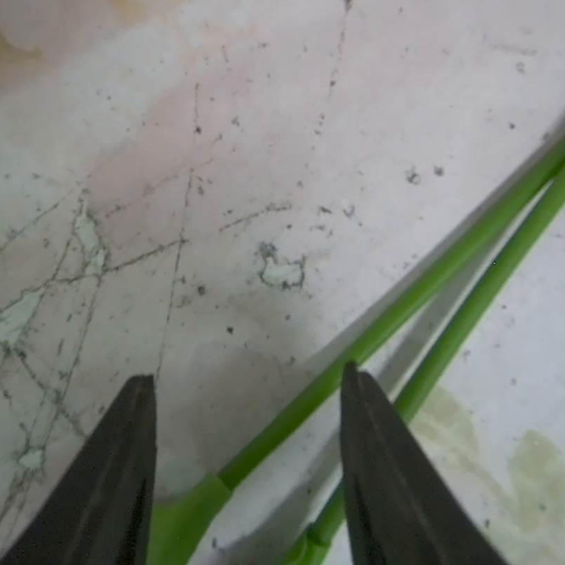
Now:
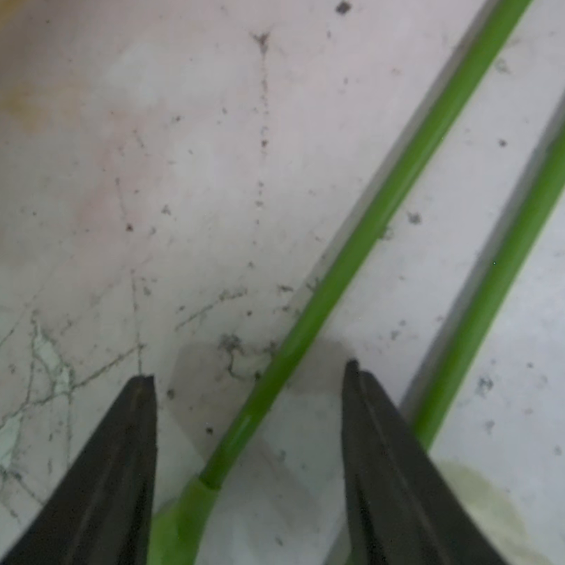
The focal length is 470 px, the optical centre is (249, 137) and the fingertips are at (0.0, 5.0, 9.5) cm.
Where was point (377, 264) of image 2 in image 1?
[403, 202]
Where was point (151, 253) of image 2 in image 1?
[213, 157]
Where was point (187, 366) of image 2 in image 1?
[222, 266]
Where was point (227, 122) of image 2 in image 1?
[306, 58]
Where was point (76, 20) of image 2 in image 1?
out of view
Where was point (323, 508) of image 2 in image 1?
[317, 415]
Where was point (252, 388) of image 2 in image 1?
[277, 295]
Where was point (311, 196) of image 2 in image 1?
[362, 135]
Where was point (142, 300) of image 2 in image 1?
[194, 198]
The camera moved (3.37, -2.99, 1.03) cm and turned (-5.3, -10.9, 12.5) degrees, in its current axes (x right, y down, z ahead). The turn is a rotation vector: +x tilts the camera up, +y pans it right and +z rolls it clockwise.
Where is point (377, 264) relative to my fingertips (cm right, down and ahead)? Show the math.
In image 1: (403, 202)
Lens distortion: small
Without the rotation = (403, 202) rotated by (5.3, 10.9, -12.5) degrees = (515, 114)
Disparity in y = 114 - 264 = -150 px
Pixels from centre = 114 - 137 = -23 px
Depth = (focal length * move down - pixels from centre * move ahead) / disparity = (470 * (-2.99) - (-23) * 1.03) / (-150) = (-1405.3 - (-23.69)) / (-150) = -1381.61 / (-150) = 9.2 cm
Right of the camera: about 2.5 cm
Down from the camera: about 2.3 cm
From the fingertips = (right, down, depth) - fingertips = (2.5, 2.3, 9.2) - (0.0, 5.0, 9.5) = (2.5, -2.7, -0.3) cm
Would closing now pinch that exact spot? no
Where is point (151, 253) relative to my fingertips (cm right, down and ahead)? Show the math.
In image 1: (213, 157)
Lens distortion: small
Without the rotation = (213, 157) rotated by (5.3, 10.9, -12.5) degrees = (303, 111)
Disparity in x = 303 - 151 = 152 px
Pixels from centre = 303 - 249 = 54 px
Depth = (focal length * move right - pixels from centre * move ahead) / disparity = (470 * 3.37 - 54 * 1.03) / 152 = (1583.9 - 55.62) / 152 = 1528.28 / 152 = 10.1 cm
Right of the camera: about -2.1 cm
Down from the camera: about 2.3 cm
From the fingertips = (right, down, depth) - fingertips = (-2.1, 2.3, 10.1) - (0.0, 5.0, 9.5) = (-2.1, -2.7, 0.6) cm
Would closing now pinch that exact spot? no
